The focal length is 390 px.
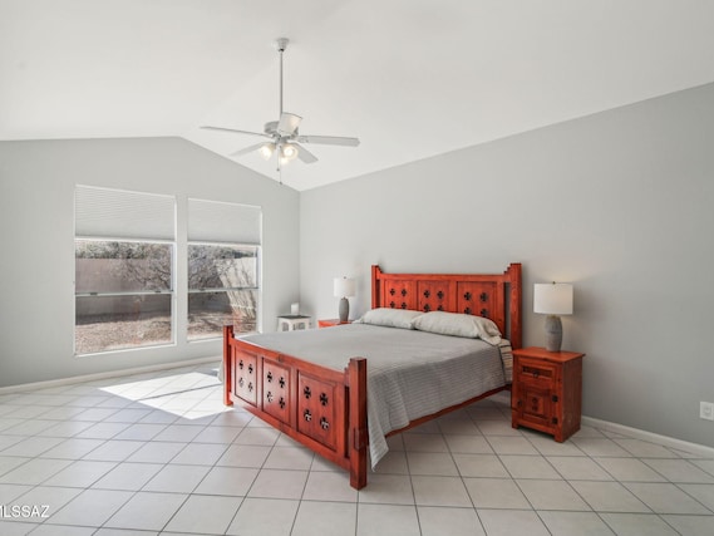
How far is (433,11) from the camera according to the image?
2611 mm

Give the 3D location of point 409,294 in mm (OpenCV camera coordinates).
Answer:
(631, 320, 4807)

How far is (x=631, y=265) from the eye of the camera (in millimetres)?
3245

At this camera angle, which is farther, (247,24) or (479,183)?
(479,183)

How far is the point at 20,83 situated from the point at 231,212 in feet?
10.1

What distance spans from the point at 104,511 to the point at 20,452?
4.04ft

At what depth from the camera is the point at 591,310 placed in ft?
11.3

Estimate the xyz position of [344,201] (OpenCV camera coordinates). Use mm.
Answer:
(-192, -973, 5778)

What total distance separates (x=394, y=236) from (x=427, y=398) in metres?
2.57

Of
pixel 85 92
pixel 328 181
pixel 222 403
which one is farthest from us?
pixel 328 181

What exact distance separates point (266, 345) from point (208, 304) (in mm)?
2740

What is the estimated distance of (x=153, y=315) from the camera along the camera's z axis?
518 cm

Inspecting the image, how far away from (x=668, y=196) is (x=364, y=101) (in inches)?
102

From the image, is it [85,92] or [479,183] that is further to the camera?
[479,183]

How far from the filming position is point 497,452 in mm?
2937

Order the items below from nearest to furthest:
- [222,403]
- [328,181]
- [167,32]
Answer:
[167,32], [222,403], [328,181]

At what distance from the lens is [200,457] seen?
276cm

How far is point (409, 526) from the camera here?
207 cm

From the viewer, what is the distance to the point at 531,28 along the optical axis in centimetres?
264

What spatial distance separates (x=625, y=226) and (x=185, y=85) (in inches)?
157

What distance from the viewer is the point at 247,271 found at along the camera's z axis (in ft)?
20.1

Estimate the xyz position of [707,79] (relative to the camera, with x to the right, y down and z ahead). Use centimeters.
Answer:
(247, -133, 289)

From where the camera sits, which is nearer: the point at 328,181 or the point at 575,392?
the point at 575,392
